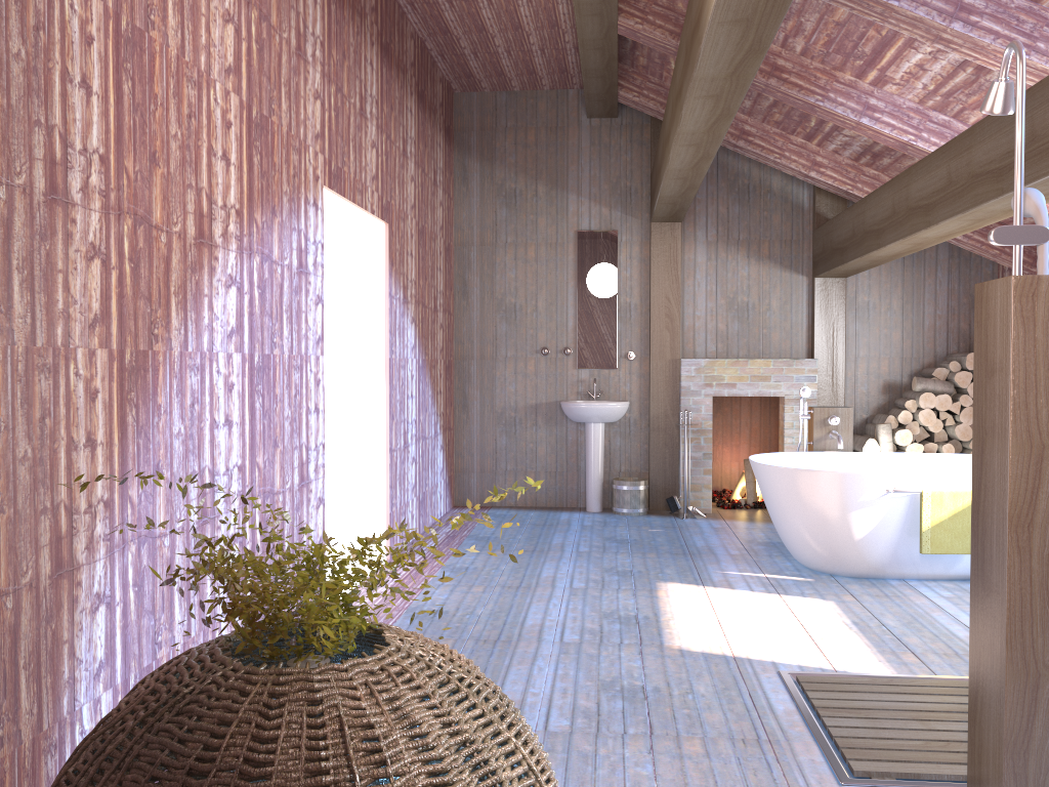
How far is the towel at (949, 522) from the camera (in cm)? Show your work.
Endpoints: (945, 491), (945, 554)
Physical size ≈ 34.9 cm
Apparent size = 554 − 491 = 63 px
Focal length ≈ 910 px
Distance = focal length × physical size / apparent size = 910 × 34.9 / 63 = 504.1 cm
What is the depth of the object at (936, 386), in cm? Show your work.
Endpoints: (911, 383), (954, 388)
Physical size ≈ 35.2 cm
Apparent size = √((954 − 911)² + (388 − 383)²) = 43 px
Distance = focal length × physical size / apparent size = 910 × 35.2 / 43 = 744.9 cm
